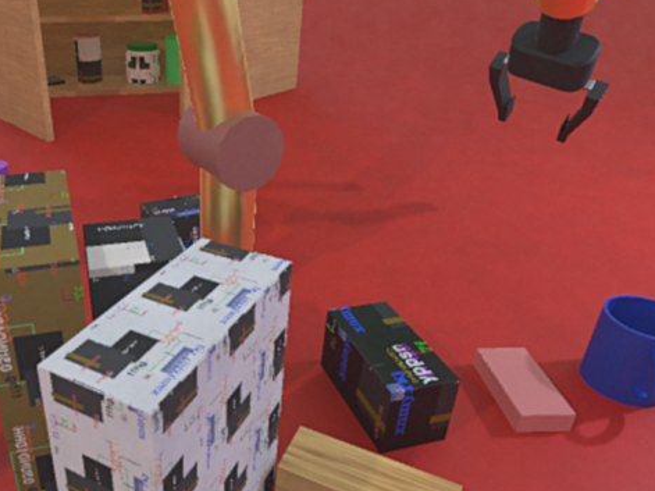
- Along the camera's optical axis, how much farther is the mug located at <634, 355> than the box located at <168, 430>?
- 346 millimetres.
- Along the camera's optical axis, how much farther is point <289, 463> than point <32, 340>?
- 86 millimetres.
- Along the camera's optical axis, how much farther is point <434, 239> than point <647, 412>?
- 291 millimetres.
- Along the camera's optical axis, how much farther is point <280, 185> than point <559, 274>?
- 194 millimetres.
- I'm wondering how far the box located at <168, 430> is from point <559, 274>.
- 703 millimetres.
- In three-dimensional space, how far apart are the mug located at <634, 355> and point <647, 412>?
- 62 millimetres.
